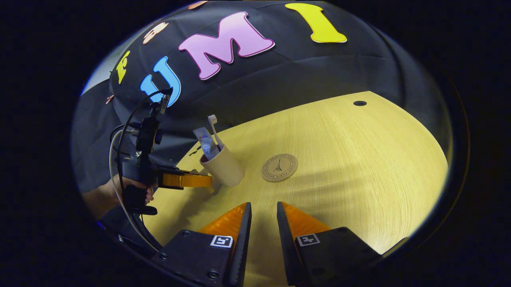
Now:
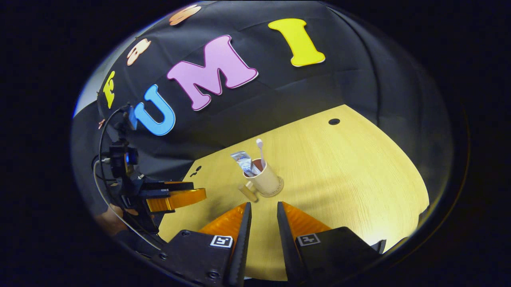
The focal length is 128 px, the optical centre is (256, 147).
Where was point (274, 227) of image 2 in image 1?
[270, 230]
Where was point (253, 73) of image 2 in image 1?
[269, 43]
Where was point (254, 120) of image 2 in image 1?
[268, 96]
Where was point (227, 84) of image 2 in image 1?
[240, 53]
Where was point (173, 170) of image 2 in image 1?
[174, 149]
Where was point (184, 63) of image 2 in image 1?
[197, 36]
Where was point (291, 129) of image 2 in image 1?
[310, 108]
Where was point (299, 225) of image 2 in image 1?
on the gripper
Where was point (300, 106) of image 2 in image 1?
[321, 84]
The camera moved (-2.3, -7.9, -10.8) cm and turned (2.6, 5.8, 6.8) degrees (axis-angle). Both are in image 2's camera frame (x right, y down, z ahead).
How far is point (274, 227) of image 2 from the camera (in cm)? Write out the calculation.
In image 1: (270, 230)
Lens distortion: too large to triangulate
Estimated depth ~ 26.8 cm
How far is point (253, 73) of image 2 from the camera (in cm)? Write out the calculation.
In image 1: (269, 43)
Lens distortion: too large to triangulate
Estimated depth ~ 45.6 cm
